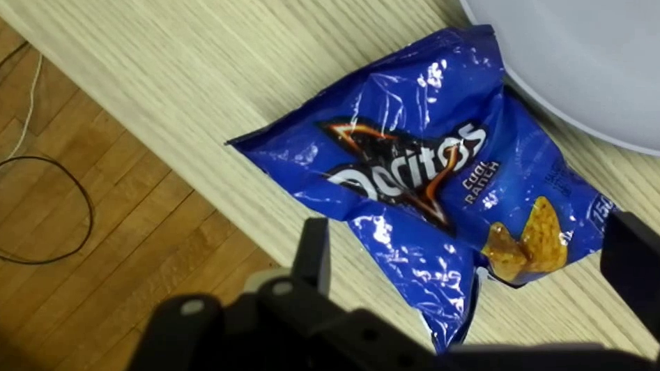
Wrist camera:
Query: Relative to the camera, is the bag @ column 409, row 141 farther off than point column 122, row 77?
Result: no
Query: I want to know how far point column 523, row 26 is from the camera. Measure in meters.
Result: 0.227 m
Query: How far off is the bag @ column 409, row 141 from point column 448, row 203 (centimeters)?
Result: 3.0 cm
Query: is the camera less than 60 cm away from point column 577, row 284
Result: yes
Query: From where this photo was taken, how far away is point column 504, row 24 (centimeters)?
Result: 22.7 cm
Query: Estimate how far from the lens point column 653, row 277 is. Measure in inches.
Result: 5.0 in
